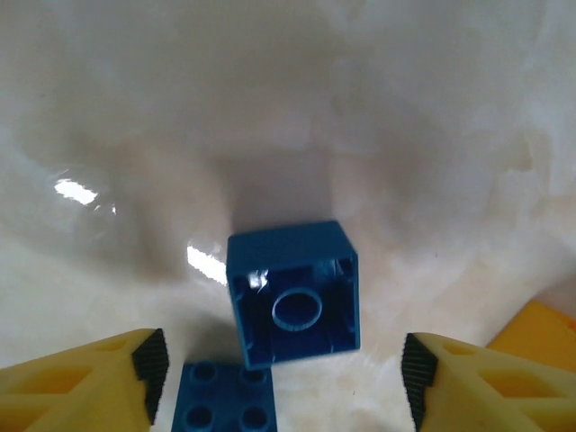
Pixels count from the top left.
1. distance camera the surface at <58, 153>
Report lengths in centimeters. Number only.
9.0
2. Tell me how far into the scene the surface at <61, 141> sits, measured from the camera. Report lengths in centimeters. Number only.
8.9
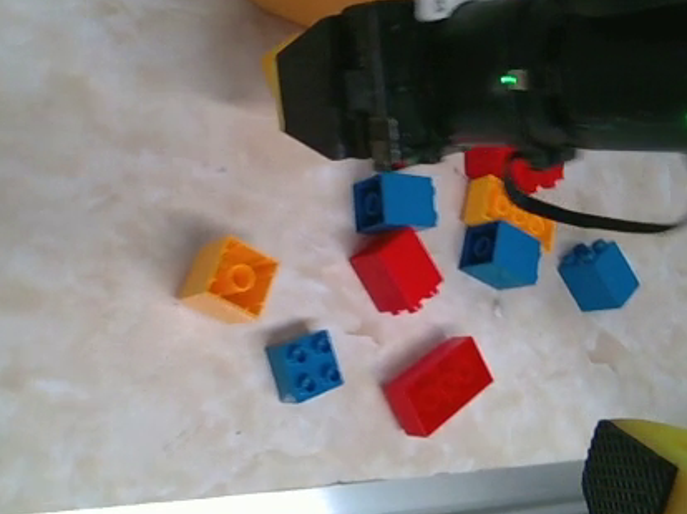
3. distance camera the surface at <380, 327>
Report lengths in centimeters. Number only.
40.8
4. Tell me how far into the scene the surface at <377, 158> sits, measured from the camera. Report lengths in centimeters. Number only.
25.7
